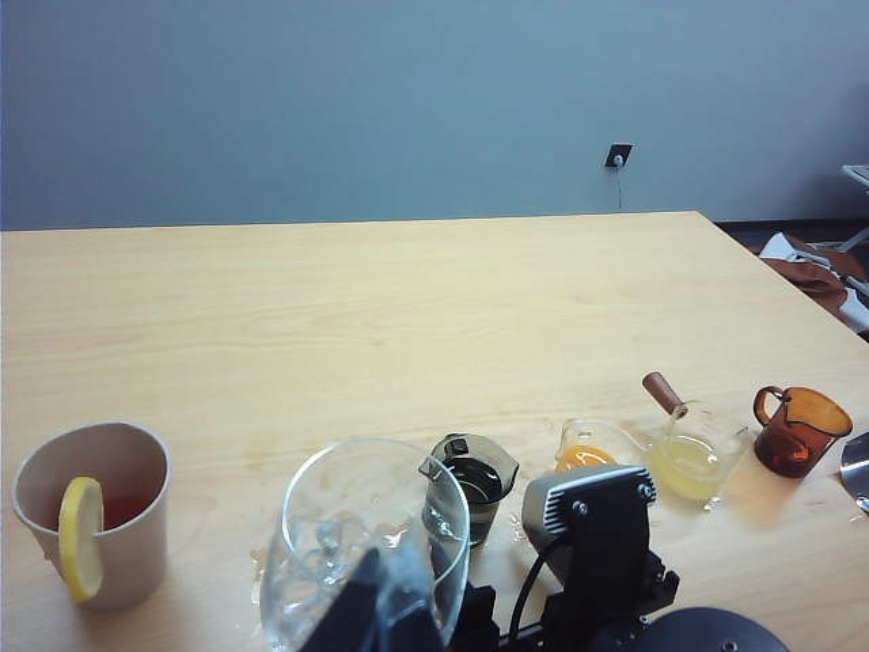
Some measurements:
Input: After going 6.1 centimetres forward, am I still short of the lemon slice?
[1] No
[2] Yes
Output: 2
Input: Is it a move to the right to line the TCP up with the lemon slice?
[1] Yes
[2] No
Output: 2
